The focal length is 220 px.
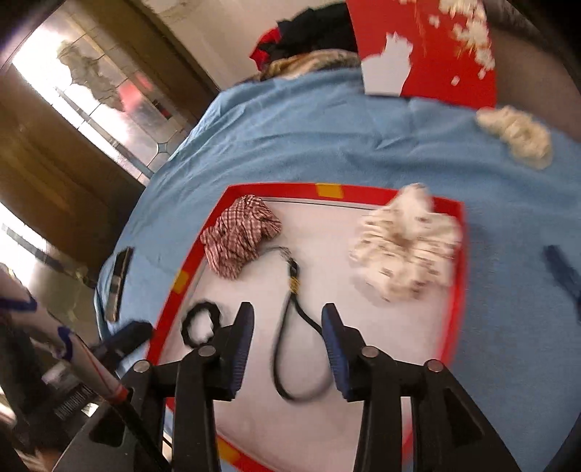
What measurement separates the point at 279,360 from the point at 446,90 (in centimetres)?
43.0

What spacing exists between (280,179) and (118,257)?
0.400 m

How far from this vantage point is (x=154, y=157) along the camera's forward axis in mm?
773

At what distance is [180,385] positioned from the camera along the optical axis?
0.186 ft

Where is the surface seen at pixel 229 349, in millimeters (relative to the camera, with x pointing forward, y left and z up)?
(80, 23, -39)

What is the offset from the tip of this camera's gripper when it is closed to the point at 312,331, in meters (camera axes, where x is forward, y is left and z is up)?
(0.041, -0.019, -0.029)

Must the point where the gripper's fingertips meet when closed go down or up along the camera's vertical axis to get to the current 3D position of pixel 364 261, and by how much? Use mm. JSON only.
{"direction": "up", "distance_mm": 27}

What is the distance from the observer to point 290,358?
167mm

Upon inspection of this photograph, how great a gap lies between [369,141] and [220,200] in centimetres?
20.3

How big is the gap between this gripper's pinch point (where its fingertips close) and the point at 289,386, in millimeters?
78

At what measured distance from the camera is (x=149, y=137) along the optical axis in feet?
2.371

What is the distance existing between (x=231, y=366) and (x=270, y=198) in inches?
8.36

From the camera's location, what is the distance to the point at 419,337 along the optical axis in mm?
135

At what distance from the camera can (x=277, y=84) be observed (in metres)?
0.422

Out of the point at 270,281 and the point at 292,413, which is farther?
the point at 270,281

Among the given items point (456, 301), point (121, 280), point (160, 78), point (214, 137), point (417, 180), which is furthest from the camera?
point (160, 78)

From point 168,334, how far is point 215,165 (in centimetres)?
30.0

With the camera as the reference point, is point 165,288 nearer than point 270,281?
No

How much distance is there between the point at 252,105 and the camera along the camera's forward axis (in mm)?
429

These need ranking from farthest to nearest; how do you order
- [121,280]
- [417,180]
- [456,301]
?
1. [121,280]
2. [417,180]
3. [456,301]

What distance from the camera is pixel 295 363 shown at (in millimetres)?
163

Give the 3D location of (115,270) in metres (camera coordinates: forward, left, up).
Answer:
(0.381, 0.376, -0.044)

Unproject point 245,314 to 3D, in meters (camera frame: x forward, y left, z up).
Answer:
(0.106, 0.021, -0.032)

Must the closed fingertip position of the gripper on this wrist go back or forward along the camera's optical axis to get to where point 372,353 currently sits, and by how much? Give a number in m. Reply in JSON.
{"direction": "back", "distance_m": 0.055}

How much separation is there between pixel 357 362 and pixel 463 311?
12.5 centimetres

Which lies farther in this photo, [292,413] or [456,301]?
[292,413]

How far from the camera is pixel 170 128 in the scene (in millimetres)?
778
